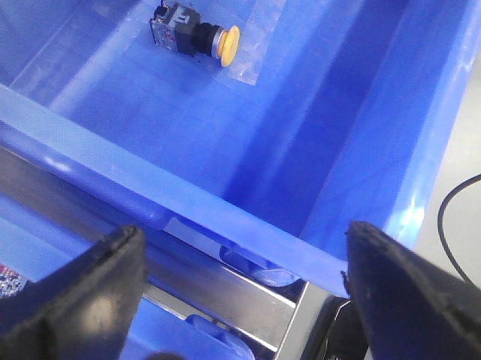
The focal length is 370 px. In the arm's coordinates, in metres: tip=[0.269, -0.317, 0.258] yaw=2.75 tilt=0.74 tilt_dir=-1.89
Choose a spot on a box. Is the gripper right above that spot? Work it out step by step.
Box: at (225, 217)
Where the gripper would land: (246, 294)
Error right in the image ≈ -0.008 m
Error up in the image ≈ 0.027 m
Image right, in the arm's axes = (cos(yaw), sin(yaw)) = (cos(2.75), sin(2.75)) = (-0.924, 0.382)
Image up, in the arm's axes = (-sin(yaw), cos(yaw)) = (-0.382, -0.924)
Move = error right · image right + error up · image up = -0.008 · (-0.924, 0.382) + 0.027 · (-0.382, -0.924) = (-0.003, -0.028) m
Target = tip + move = (0.269, -0.317) + (-0.003, -0.028) = (0.266, -0.345) m
Length of the move = √((-0.003)² + (-0.028)²) = 0.028 m
Lined up (within 0.02 m)? 0.028 ≥ 0.02, so no
